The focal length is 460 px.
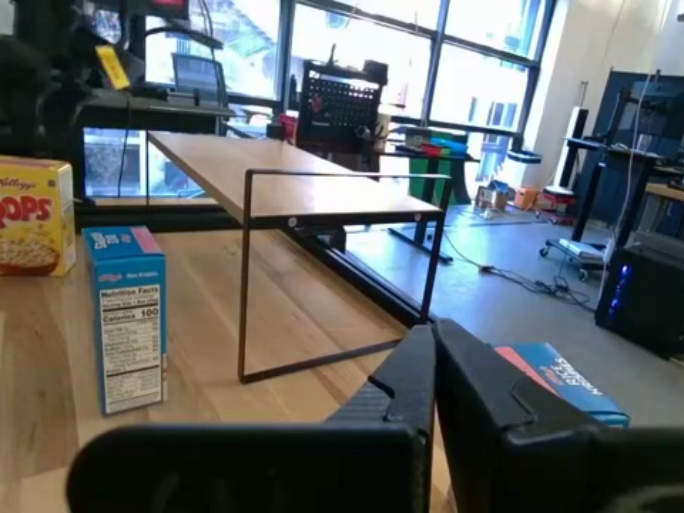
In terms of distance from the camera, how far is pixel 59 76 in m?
0.515

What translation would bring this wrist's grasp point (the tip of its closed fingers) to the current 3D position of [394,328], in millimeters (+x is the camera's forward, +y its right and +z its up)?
(416, 38, -64)

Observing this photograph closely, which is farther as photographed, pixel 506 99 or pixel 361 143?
pixel 506 99

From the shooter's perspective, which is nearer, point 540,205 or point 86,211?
point 86,211

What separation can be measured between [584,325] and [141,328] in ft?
9.181

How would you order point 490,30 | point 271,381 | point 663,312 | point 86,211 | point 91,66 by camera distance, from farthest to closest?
point 490,30 → point 663,312 → point 86,211 → point 91,66 → point 271,381

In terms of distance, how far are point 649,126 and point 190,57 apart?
3390 millimetres

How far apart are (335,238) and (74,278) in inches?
13.47

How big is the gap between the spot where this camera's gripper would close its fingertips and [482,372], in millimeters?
34

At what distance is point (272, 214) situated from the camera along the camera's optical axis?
14.21 inches

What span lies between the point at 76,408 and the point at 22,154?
372 millimetres

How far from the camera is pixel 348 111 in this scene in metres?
2.475

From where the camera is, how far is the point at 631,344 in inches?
96.83

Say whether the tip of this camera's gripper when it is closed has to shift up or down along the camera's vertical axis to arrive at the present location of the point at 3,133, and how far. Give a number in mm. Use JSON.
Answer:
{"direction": "up", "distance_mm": 161}

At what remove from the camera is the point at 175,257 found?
0.642 m

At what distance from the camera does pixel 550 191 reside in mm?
4669

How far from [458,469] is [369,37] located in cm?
421.8

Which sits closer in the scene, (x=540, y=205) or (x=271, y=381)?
(x=271, y=381)

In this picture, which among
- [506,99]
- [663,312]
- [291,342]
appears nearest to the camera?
[291,342]

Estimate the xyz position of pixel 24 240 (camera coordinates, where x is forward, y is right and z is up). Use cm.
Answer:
(52.4, -33.4, 1.7)

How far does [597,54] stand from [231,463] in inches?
226.51

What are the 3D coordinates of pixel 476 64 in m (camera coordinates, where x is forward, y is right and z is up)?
(4.434, 1.336, 1.898)

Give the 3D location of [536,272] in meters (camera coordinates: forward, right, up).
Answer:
(3.369, 1.479, -0.124)

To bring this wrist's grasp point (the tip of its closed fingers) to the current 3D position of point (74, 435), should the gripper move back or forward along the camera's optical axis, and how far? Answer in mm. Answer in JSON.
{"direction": "forward", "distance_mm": 224}

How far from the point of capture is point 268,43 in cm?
350.0

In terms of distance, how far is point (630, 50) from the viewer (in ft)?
14.206

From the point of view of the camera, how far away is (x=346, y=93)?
243.4 centimetres
